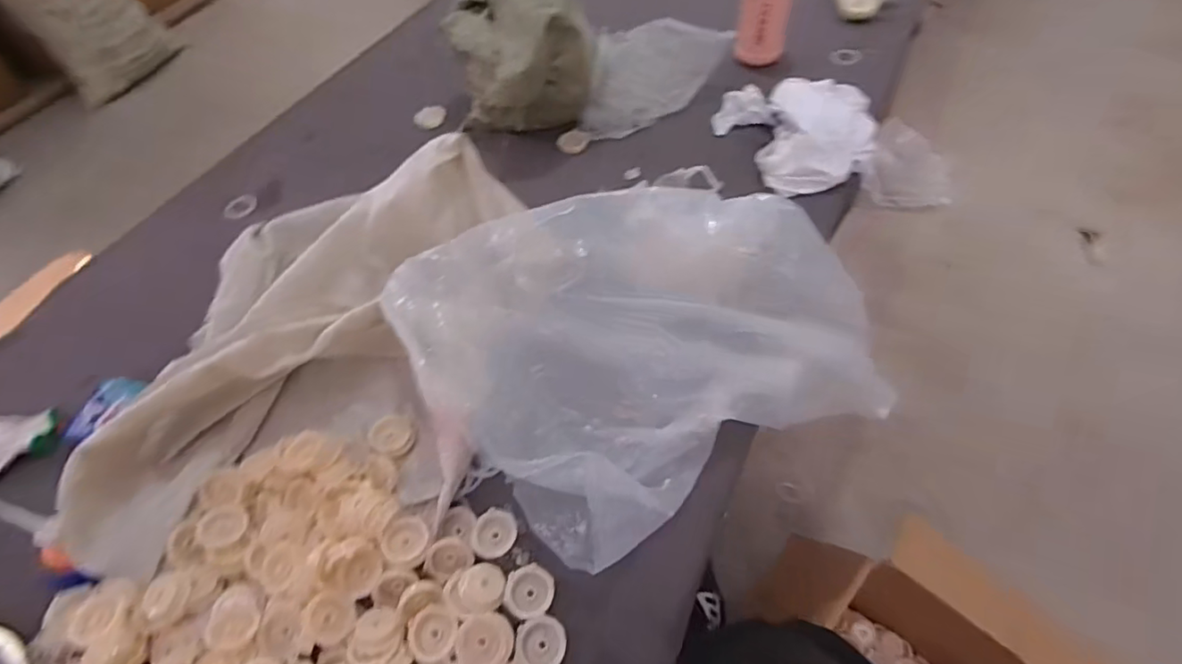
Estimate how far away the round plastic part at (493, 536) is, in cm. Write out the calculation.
Edge pixels: (493, 507), (493, 559)
Actual size ≈ 6.3 cm
Size in pixels = 559 - 507 = 52 px
Focal length ≈ 570 px
Distance from the camera = focal length · actual size / size in pixels = 570 · 6.3 / 52 = 69.1 cm
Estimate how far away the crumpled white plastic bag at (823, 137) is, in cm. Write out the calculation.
Edge pixels: (758, 151), (870, 150)
Actual size ≈ 20.8 cm
Size in pixels = √((870 - 758)² + (151 - 150)²) = 112 px
Distance from the camera = focal length · actual size / size in pixels = 570 · 20.8 / 112 = 105.9 cm
